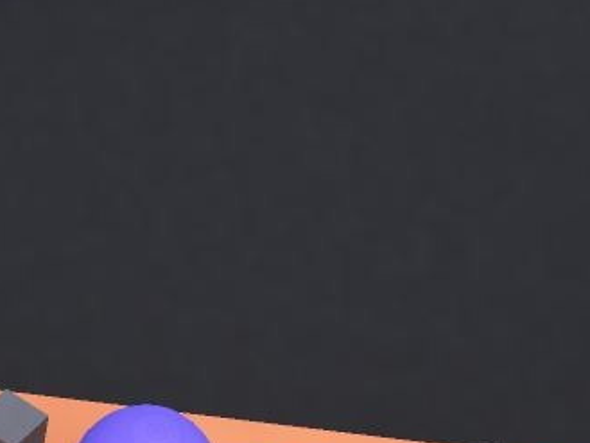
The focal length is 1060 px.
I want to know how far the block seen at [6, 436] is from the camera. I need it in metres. 0.49
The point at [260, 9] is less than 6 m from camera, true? yes
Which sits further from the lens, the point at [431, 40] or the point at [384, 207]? point at [431, 40]
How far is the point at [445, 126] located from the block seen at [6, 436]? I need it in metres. 2.07
